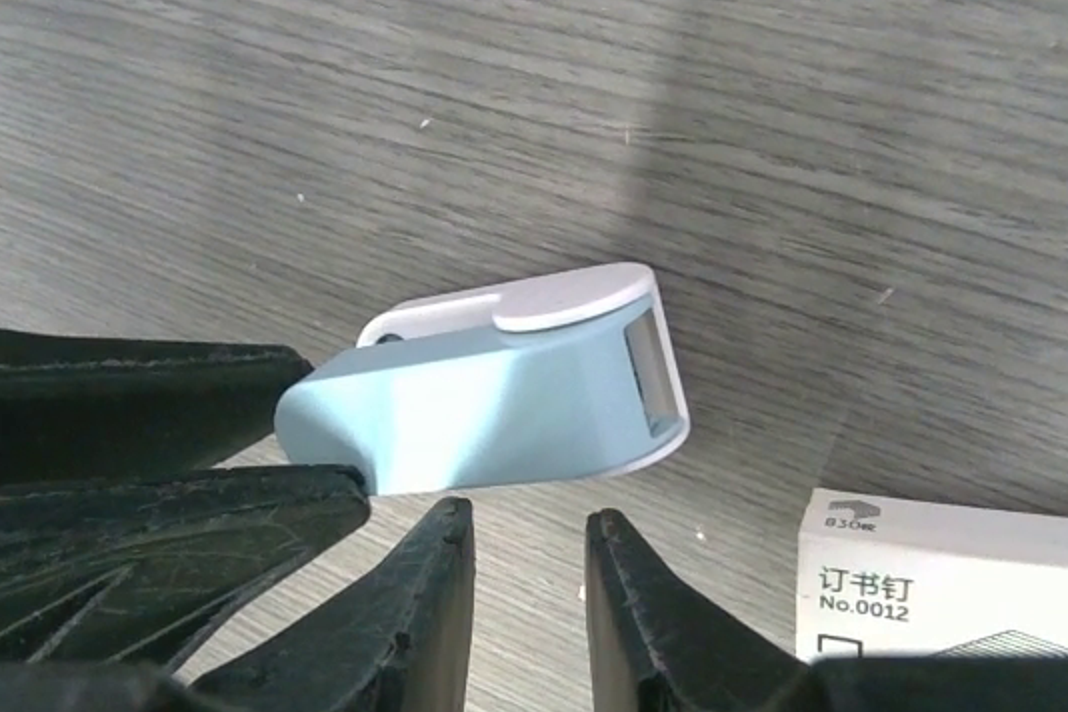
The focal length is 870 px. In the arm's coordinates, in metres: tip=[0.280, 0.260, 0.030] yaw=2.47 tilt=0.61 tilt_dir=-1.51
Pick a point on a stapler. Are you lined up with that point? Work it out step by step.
Stapler: pixel (503, 385)
Where the gripper would land, going straight down: (572, 474)
Gap right in the picture: about 0.002 m
Gap up in the picture: about 0.031 m
Picture right, in the arm's axes = (cos(yaw), sin(yaw)) = (cos(2.47), sin(2.47)) = (-0.783, 0.622)
Picture up, in the arm's axes = (-sin(yaw), cos(yaw)) = (-0.622, -0.783)
Move = gap right * picture right + gap up * picture up = 0.002 * (-0.783, 0.622) + 0.031 * (-0.622, -0.783) = (-0.021, -0.023) m
Goal = tip + move = (0.280, 0.260) + (-0.021, -0.023) = (0.259, 0.237) m
Length of the move = sqrt((-0.021)^2 + (-0.023)^2) = 0.031 m
Lined up (within 0.02 m)? 0.031 >= 0.02, so no
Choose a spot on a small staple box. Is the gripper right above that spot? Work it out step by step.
Small staple box: pixel (927, 579)
Where the gripper would land, going straight down: (572, 474)
Gap right in the picture: about 0.063 m
Gap up in the picture: about 0.006 m, ignoring height (the point only appears below the landing spot because of the viewpoint)
Picture right, in the arm's axes = (cos(yaw), sin(yaw)) = (cos(2.47), sin(2.47)) = (-0.783, 0.622)
Picture up, in the arm's axes = (-sin(yaw), cos(yaw)) = (-0.622, -0.783)
Move = gap right * picture right + gap up * picture up = 0.063 * (-0.783, 0.622) + 0.006 * (-0.622, -0.783) = (-0.053, 0.034) m
Goal = tip + move = (0.280, 0.260) + (-0.053, 0.034) = (0.227, 0.294) m
Length of the move = sqrt((-0.053)^2 + 0.034^2) = 0.063 m
Lined up (within 0.02 m)? 0.063 >= 0.02, so no
